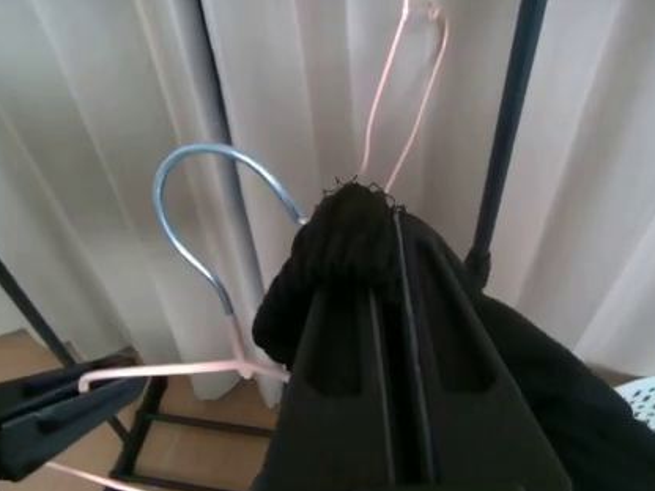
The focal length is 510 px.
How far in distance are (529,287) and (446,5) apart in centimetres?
55.3

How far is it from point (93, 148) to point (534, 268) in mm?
751

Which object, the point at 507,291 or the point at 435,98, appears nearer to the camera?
the point at 435,98

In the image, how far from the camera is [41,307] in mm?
1173

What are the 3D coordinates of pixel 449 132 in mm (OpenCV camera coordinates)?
(167, -152, 691)

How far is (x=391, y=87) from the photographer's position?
656mm

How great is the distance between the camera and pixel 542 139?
0.69 metres

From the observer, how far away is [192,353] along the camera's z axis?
49.74 inches

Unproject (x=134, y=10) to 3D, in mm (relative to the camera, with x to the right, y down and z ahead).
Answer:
(-223, -273, 600)

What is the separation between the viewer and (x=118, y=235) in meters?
0.94

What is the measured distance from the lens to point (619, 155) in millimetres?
685

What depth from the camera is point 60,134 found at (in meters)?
0.78

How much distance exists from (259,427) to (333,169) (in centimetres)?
78.7

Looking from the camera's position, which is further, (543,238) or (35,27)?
(543,238)

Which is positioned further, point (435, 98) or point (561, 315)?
point (561, 315)

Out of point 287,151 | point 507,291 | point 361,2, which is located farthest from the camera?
point 507,291

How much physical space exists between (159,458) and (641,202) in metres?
1.17

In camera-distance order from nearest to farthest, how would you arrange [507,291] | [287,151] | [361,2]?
[361,2]
[287,151]
[507,291]

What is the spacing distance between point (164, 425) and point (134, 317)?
13.00 inches

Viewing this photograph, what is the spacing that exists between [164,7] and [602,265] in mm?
776

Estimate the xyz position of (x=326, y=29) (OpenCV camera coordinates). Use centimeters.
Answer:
(0.0, -25.3, 60.2)

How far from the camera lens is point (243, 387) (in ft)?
4.44

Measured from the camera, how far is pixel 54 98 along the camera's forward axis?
0.73m
